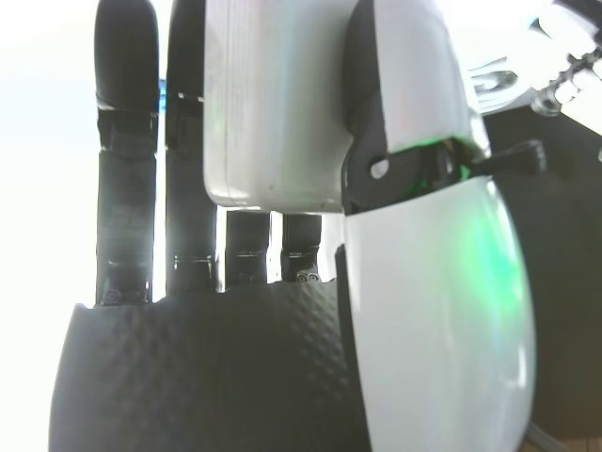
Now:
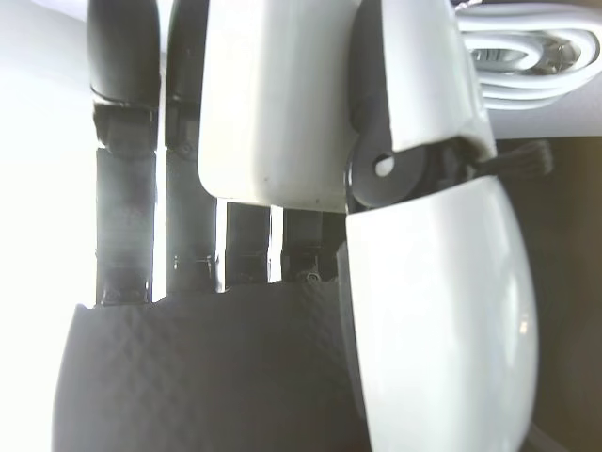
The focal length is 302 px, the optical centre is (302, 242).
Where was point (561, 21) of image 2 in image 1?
[501, 64]
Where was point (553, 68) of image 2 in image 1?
[505, 83]
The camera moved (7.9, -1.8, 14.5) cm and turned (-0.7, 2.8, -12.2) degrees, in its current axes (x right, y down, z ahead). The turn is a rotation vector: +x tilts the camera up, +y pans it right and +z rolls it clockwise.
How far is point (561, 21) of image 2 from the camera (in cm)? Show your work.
Same point in image 1: (501, 64)
Lens distortion: too large to triangulate
Depth ≈ 14.8 cm
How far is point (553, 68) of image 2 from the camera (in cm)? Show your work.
Same point in image 1: (505, 83)
Lens distortion: too large to triangulate
Depth ≈ 17.6 cm
